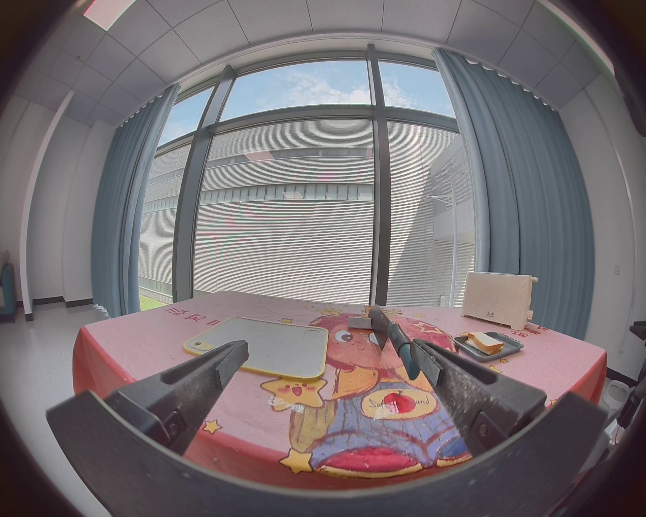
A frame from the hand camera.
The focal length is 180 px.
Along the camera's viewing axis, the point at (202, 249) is 123.1 cm out.
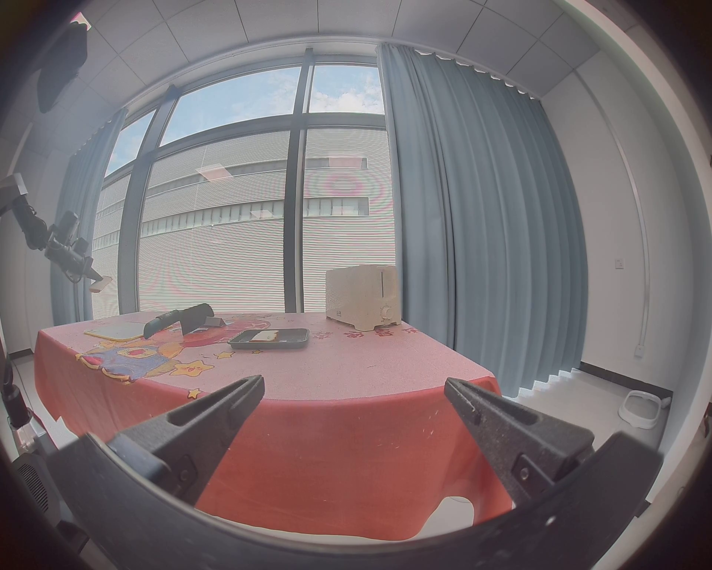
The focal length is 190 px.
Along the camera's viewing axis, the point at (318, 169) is 107.1 cm out.
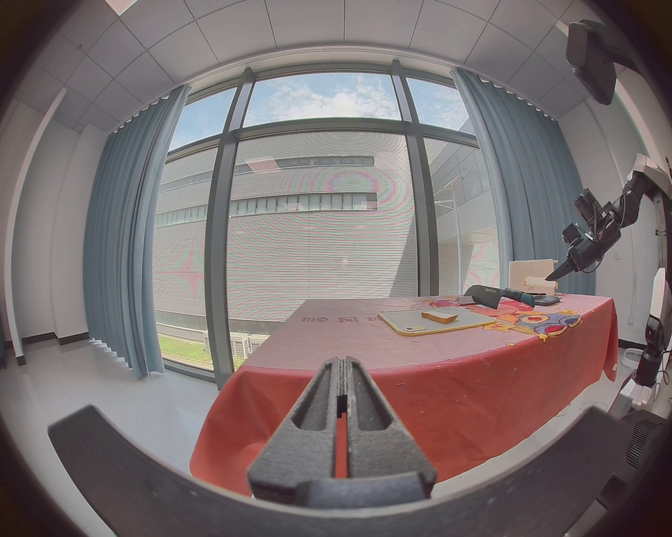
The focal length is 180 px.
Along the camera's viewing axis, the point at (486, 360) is 20.0 cm out.
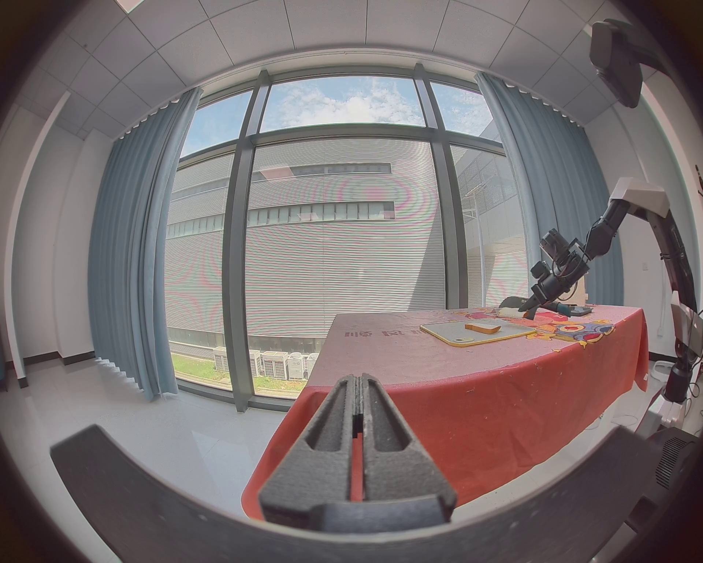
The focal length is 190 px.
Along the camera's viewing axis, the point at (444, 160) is 109.9 cm out.
